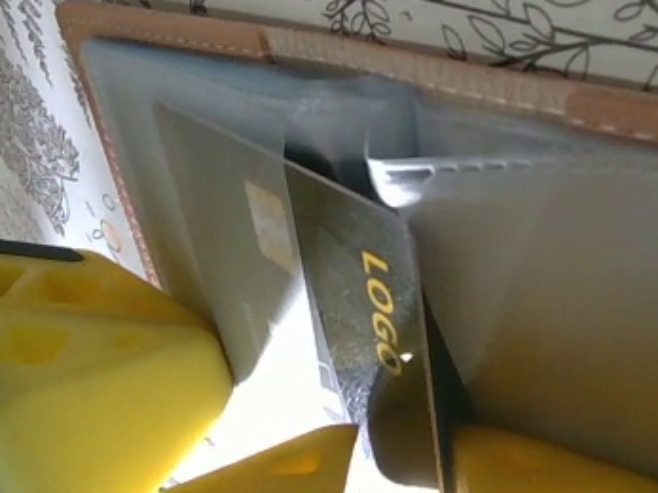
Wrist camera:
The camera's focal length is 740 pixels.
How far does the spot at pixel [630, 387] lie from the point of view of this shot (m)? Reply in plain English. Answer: It's roughly 0.07 meters from the lens.
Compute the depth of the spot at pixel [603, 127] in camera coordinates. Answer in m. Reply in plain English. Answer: I'd say 0.06 meters.
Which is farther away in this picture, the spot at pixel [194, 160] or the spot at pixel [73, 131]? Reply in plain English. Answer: The spot at pixel [73, 131] is deeper.
